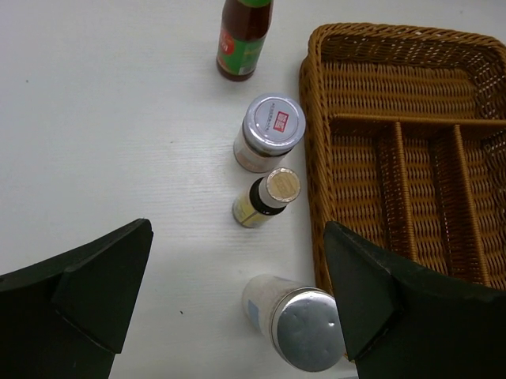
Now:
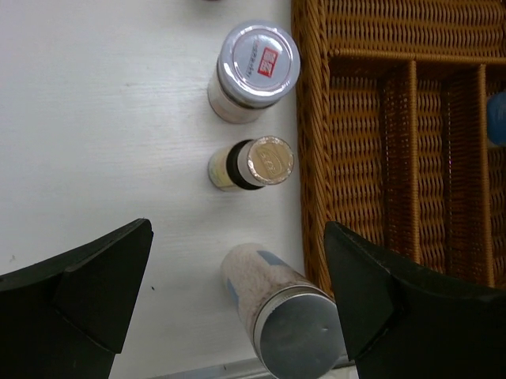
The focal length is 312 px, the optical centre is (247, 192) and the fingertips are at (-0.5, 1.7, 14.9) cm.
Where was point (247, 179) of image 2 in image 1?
[266, 202]
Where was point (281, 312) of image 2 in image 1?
[292, 308]
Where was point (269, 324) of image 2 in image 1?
[283, 318]
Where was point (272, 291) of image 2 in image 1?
[284, 294]
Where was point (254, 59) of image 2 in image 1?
[271, 119]
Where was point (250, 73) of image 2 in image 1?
[267, 129]
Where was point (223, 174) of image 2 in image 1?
[247, 205]
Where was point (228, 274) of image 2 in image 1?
[248, 297]
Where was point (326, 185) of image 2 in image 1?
[331, 219]
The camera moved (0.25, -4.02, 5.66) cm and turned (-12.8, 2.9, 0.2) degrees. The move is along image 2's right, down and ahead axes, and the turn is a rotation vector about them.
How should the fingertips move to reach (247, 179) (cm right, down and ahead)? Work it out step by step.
Match in image 1: (266, 202)
Lens distortion: small
Without the rotation = (266, 202) rotated by (12.8, -2.9, -0.2) degrees = (250, 132)
Parallax in y = 132 − 179 = -47 px
Pixels from centre = 132 − 192 = -60 px
Depth = (focal length × move down − pixels from centre × move ahead) / parallax = (312 × (-4.02) − (-60) × 5.66) / (-47) = (-1254.24 − (-339.6)) / (-47) = -914.64 / (-47) = 19.5 cm
Right of the camera = (x − centre x) × depth / focal length = (247 − 247) × 19.5 / 312 = 0.0 cm
Down from the camera = (y − centre y) × depth / focal length = (179 − 192) × 19.5 / 312 = -0.8 cm
From the fingertips = (right, down, depth) − fingertips = (0.0, -0.8, 19.5) − (-0.5, 1.7, 14.9) = (0.5, -2.5, 4.6) cm
Between the fingers? no
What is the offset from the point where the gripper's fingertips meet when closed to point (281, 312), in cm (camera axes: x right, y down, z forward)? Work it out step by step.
Match in image 1: (292, 308)
Lens distortion: small
Without the rotation = (292, 308) rotated by (12.8, -2.9, -0.2) degrees = (274, 233)
Parallax in y = 233 − 312 = -79 px
Pixels from centre = 233 − 192 = 41 px
Depth = (focal length × move down − pixels from centre × move ahead) / parallax = (312 × (-4.02) − 41 × 5.66) / (-79) = (-1254.24 − 232.06) / (-79) = -1486.3 / (-79) = 18.8 cm
Right of the camera = (x − centre x) × depth / focal length = (281 − 247) × 18.8 / 312 = 2.0 cm
Down from the camera = (y − centre y) × depth / focal length = (312 − 192) × 18.8 / 312 = 7.2 cm
From the fingertips = (right, down, depth) − fingertips = (2.0, 7.2, 18.8) − (-0.5, 1.7, 14.9) = (2.5, 5.5, 3.9) cm
Between the fingers? no
